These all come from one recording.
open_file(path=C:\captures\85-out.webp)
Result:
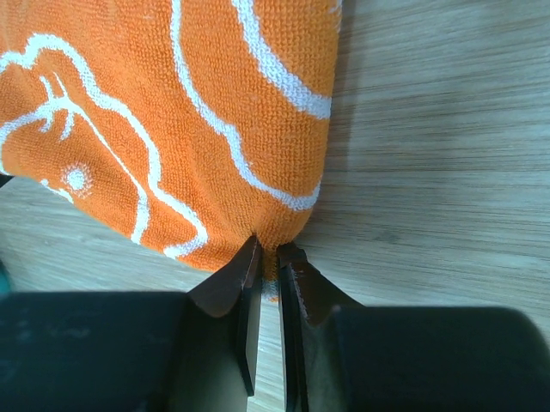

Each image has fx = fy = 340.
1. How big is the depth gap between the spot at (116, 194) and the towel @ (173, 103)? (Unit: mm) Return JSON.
{"value_mm": 38}
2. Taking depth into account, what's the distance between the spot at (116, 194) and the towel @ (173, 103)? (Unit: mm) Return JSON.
{"value_mm": 65}
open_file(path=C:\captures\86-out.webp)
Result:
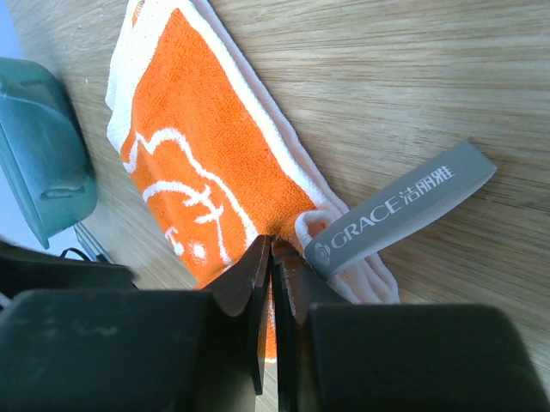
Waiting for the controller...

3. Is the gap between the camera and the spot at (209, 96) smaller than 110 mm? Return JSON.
{"value": false}
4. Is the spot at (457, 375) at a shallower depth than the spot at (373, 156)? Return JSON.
{"value": true}
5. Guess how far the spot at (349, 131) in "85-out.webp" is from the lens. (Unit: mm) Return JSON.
{"value_mm": 115}
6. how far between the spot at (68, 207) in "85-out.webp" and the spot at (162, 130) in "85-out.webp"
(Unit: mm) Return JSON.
{"value_mm": 154}
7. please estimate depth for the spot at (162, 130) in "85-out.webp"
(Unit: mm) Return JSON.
{"value_mm": 140}
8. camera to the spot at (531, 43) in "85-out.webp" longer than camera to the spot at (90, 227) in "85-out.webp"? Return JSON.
{"value": false}
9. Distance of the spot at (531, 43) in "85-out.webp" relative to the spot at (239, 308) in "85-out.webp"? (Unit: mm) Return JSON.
{"value_mm": 95}
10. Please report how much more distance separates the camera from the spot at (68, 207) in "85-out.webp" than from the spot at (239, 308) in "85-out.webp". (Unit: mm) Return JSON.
{"value_mm": 169}
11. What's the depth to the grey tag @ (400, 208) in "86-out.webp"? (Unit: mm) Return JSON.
{"value_mm": 97}
